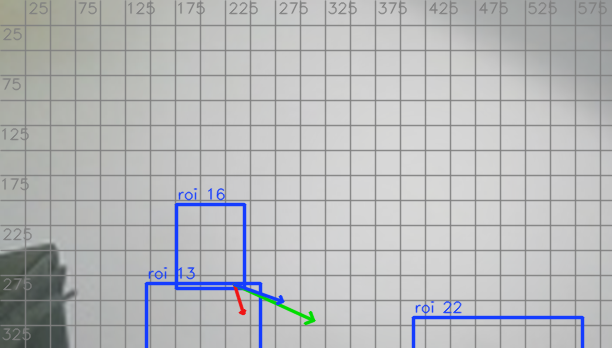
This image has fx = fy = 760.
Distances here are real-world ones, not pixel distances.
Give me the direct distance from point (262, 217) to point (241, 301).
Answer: 1.9 cm
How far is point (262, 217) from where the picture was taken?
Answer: 15.5 cm
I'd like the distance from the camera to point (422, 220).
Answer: 15.2 cm
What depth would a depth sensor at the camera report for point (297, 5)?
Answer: 18.8 cm
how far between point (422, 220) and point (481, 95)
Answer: 3.5 cm
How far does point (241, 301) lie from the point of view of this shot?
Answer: 14.5 cm
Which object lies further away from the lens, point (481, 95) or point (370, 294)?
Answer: Point (481, 95)
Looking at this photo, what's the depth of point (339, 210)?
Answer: 15.5 cm
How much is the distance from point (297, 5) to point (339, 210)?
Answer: 6.0 cm
